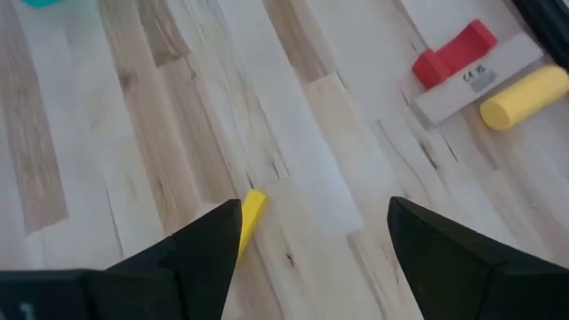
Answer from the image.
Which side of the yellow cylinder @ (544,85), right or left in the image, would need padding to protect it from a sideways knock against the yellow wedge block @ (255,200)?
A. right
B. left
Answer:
B
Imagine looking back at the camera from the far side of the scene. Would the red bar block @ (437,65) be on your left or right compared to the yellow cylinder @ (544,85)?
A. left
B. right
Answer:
B
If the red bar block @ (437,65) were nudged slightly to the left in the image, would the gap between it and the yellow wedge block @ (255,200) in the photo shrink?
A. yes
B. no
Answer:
A
